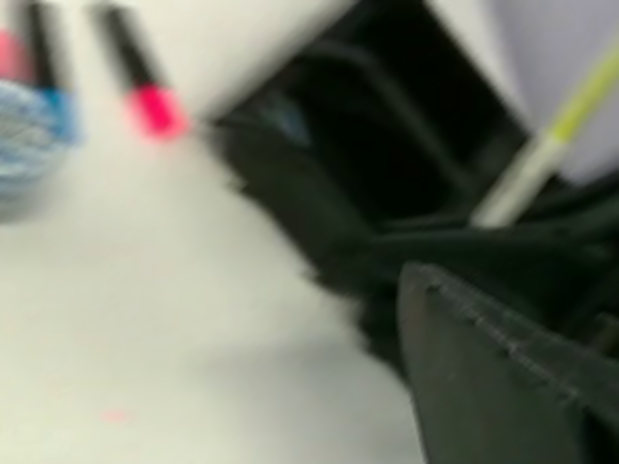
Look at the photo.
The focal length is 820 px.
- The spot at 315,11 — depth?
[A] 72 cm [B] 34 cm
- [A]
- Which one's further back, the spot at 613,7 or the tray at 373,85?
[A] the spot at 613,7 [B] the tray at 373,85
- [A]
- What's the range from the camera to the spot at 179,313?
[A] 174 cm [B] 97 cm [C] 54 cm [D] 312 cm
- [C]
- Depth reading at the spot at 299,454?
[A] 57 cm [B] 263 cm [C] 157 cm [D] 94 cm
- [A]
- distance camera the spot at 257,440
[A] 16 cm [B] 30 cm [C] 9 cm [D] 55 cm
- [D]
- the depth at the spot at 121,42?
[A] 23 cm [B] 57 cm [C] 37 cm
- [B]
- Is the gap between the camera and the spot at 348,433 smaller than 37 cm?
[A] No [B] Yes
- [A]
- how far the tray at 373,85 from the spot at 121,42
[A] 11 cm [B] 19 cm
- [B]
